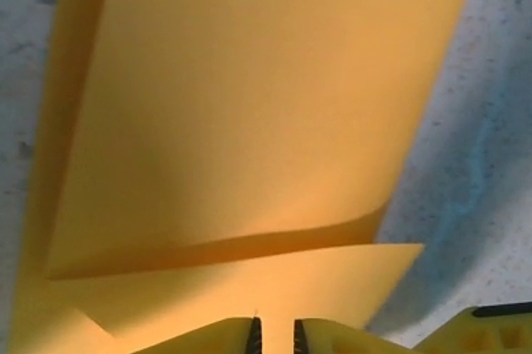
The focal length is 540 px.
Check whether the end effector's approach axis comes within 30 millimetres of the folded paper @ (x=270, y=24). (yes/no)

No

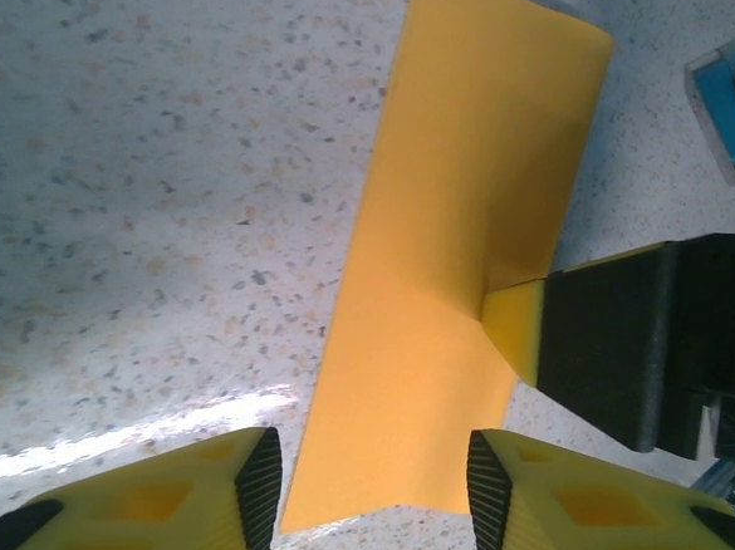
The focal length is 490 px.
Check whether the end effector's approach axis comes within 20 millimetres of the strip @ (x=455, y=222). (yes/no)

No

